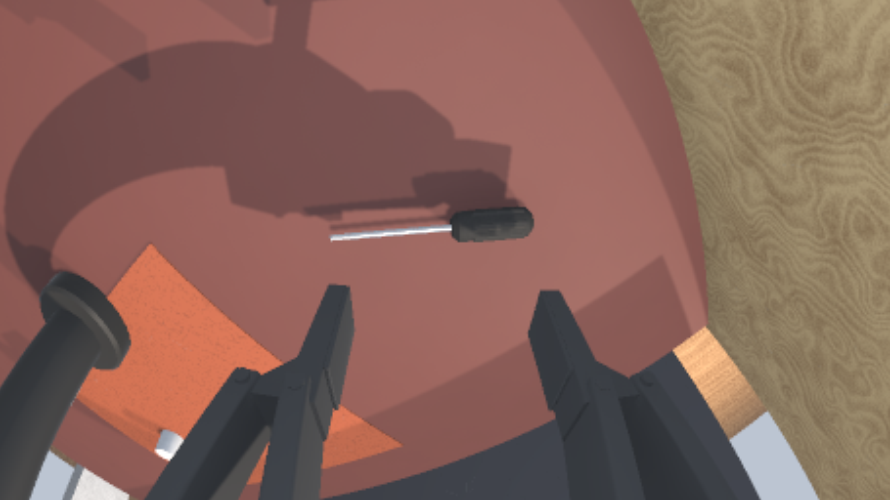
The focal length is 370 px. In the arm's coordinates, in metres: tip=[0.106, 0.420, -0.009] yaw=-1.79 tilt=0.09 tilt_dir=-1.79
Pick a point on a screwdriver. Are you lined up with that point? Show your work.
Screwdriver: pixel (468, 225)
Going straight down, the gripper lands at: (426, 218)
Error right in the picture ≈ 0.019 m
Error up in the picture ≈ 0.003 m
Picture right, in the arm's axes = (cos(yaw), sin(yaw)) = (cos(-1.79), sin(-1.79)) = (-0.217, -0.976)
Picture up, in the arm's axes = (-sin(yaw), cos(yaw)) = (0.976, -0.217)
Move = error right * picture right + error up * picture up = 0.019 * (-0.217, -0.976) + 0.003 * (0.976, -0.217) = (-0.001, -0.019) m
Goal = tip + move = (0.106, 0.420) + (-0.001, -0.019) = (0.105, 0.401) m
Distance to move = sqrt((-0.001)^2 + (-0.019)^2) = 0.019 m
Lined up (within 0.02 m)? 0.019 < 0.02, so yes
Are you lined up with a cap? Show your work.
Cap: pixel (169, 444)
Going straight down, the gripper lands at: (426, 218)
Error right in the picture ≈ -0.262 m
Error up in the picture ≈ -0.247 m
Picture right, in the arm's axes = (cos(yaw), sin(yaw)) = (cos(-1.79), sin(-1.79)) = (-0.217, -0.976)
Picture up, in the arm's axes = (-sin(yaw), cos(yaw)) = (0.976, -0.217)
Move = error right * picture right + error up * picture up = -0.262 * (-0.217, -0.976) + (-0.247) * (0.976, -0.217) = (-0.184, 0.309) m
Goal = tip + move = (0.106, 0.420) + (-0.184, 0.309) = (-0.078, 0.729) m
Distance to move = sqrt((-0.184)^2 + 0.309^2) = 0.360 m
Lined up (within 0.02 m)? 0.360 >= 0.02, so no
